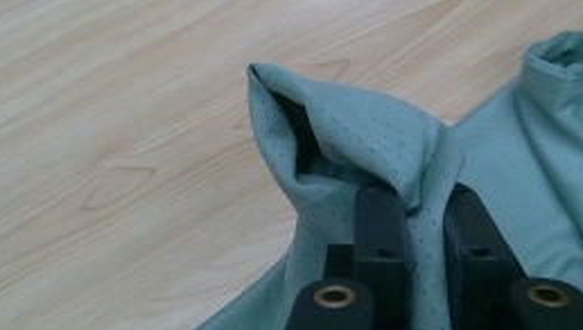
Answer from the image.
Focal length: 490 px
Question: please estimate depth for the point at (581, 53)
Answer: From the viewpoint of this photo, the point at (581, 53) is 8.3 in away.

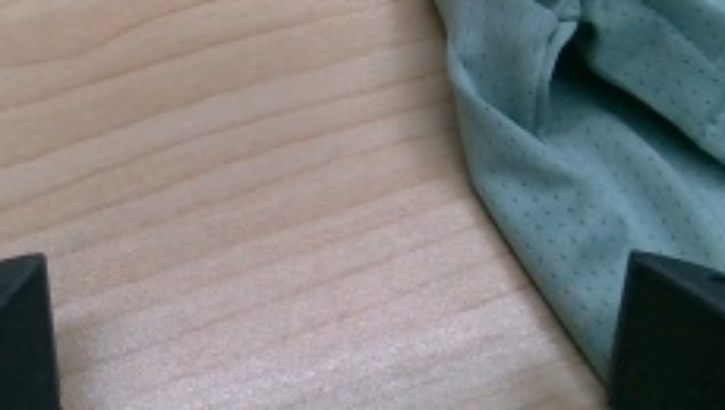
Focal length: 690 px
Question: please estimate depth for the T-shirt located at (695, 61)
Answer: From the viewpoint of this photo, the T-shirt located at (695, 61) is 4.8 in away.

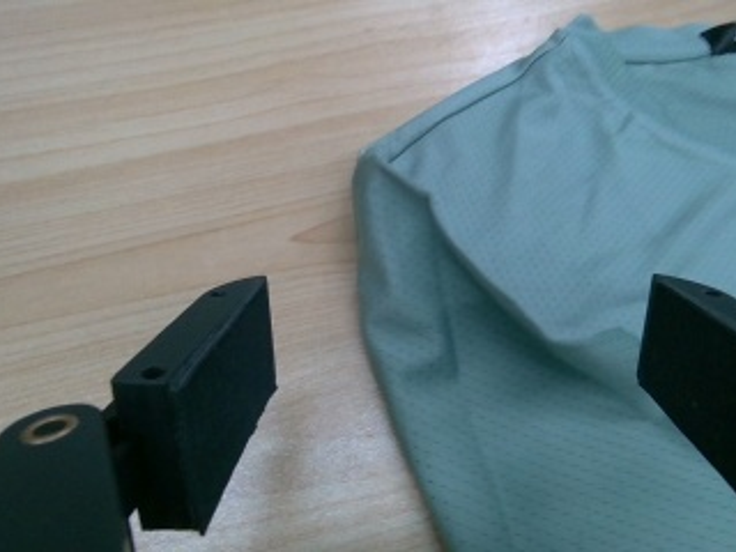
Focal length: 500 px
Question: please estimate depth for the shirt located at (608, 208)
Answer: From the viewpoint of this photo, the shirt located at (608, 208) is 6.7 in away.

